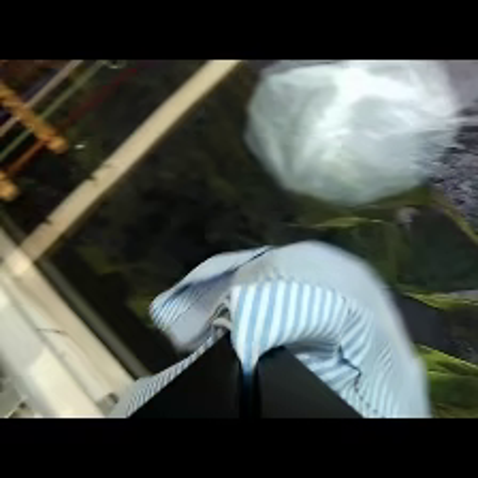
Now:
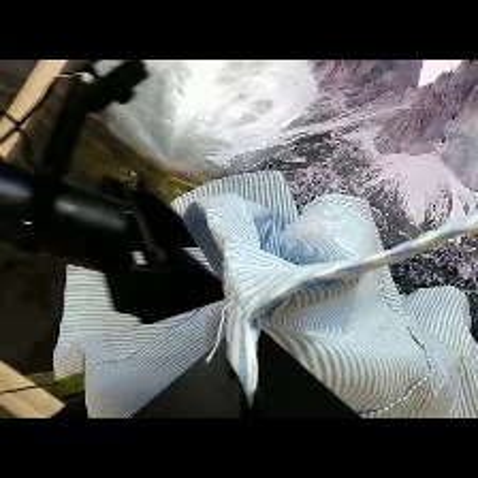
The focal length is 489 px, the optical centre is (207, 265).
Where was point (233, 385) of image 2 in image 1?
on the gripper
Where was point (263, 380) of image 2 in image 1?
on the gripper
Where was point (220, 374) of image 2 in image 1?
on the gripper
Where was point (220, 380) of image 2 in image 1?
on the gripper
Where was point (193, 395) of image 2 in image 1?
on the gripper
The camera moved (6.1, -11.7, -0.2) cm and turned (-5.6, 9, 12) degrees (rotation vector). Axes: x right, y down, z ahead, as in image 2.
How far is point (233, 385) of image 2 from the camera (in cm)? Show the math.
In image 1: it moves with the camera, so can't triangulate
Estimated depth ≈ 12.0 cm
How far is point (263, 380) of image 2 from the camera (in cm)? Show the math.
In image 1: it moves with the camera, so can't triangulate
Estimated depth ≈ 12.2 cm
